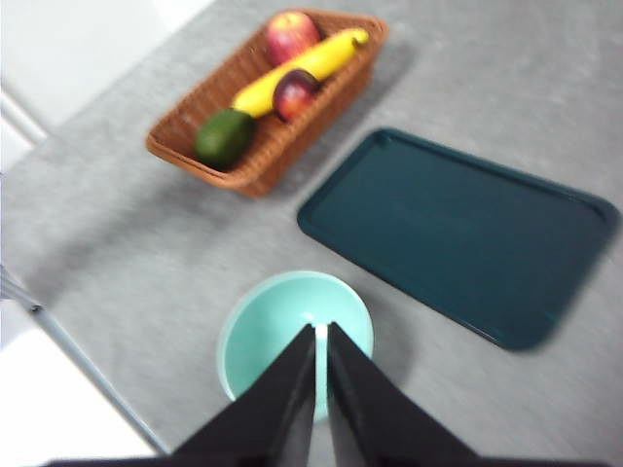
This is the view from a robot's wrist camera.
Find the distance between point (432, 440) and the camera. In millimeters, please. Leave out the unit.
70
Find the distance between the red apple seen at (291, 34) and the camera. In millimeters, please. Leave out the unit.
557
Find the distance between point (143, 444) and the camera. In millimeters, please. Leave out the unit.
379
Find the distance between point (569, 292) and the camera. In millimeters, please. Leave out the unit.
346
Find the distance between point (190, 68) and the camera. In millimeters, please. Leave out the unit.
731
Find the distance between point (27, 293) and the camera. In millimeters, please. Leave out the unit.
526
